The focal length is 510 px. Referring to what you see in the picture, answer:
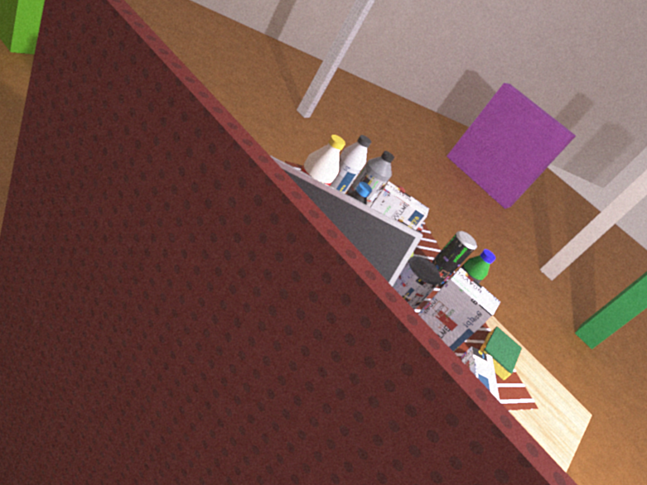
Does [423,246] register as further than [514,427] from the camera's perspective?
Yes

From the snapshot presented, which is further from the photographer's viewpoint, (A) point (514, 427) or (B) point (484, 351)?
(B) point (484, 351)

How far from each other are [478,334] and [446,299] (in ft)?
0.810

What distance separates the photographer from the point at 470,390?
303mm

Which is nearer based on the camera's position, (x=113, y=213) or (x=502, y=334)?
(x=113, y=213)

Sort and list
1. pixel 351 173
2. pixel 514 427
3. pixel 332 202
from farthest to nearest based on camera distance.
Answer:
pixel 351 173 > pixel 332 202 > pixel 514 427

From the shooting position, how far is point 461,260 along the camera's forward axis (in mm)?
1114

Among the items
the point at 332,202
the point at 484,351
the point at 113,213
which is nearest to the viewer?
the point at 113,213

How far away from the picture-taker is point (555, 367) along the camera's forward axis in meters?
2.391

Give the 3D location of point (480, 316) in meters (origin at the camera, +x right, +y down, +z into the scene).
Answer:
(0.276, 0.130, 0.892)

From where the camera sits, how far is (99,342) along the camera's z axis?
0.569 meters

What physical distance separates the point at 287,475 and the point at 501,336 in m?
0.796

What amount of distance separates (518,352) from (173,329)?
83.6cm

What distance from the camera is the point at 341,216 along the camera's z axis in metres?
0.836

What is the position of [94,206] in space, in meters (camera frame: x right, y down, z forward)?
(-0.234, -0.037, 0.521)

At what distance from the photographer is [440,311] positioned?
36.59 inches

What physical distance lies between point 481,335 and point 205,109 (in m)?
0.898

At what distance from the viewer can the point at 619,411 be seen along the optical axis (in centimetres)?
239.1

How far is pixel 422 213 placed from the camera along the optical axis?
38.26 inches

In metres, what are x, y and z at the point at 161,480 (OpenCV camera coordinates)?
(-0.171, 0.252, 0.542)

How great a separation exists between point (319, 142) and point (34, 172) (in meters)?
2.366

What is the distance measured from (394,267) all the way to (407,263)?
4.18 inches

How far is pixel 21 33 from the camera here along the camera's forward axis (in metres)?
2.035
